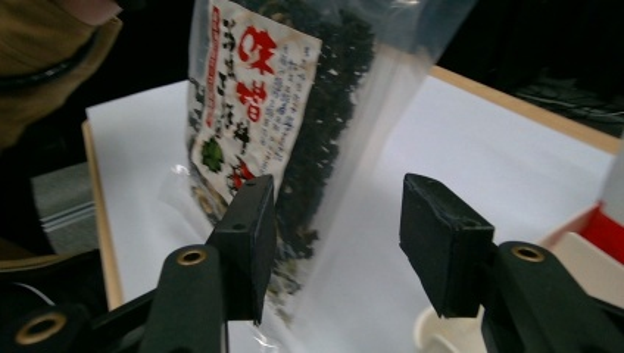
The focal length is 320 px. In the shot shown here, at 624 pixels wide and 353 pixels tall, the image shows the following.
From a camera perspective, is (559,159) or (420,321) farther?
(559,159)

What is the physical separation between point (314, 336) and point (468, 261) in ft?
0.624

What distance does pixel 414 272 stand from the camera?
0.873ft

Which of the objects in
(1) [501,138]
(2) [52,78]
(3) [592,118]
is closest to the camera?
(2) [52,78]

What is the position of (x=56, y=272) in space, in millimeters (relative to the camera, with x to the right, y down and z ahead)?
(-293, 111, 365)

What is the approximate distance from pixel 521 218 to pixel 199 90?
0.309 metres

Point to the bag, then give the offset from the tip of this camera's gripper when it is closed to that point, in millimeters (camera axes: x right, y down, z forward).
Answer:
[281,140], offset (-26, -27, 73)

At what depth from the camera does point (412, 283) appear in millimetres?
259

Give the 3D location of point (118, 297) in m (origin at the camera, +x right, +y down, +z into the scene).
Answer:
(-0.166, 0.104, 0.272)

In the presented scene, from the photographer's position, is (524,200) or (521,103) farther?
(521,103)

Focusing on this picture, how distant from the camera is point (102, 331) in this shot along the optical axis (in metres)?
0.060

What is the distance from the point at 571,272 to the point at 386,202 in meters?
0.154

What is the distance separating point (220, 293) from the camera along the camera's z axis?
0.058 metres

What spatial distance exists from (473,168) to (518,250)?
323 millimetres

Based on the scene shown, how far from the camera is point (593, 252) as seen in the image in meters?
0.201

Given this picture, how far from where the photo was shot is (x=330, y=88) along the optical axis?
0.160 meters

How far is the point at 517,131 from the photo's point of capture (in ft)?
1.334

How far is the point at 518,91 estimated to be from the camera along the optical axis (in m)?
1.797
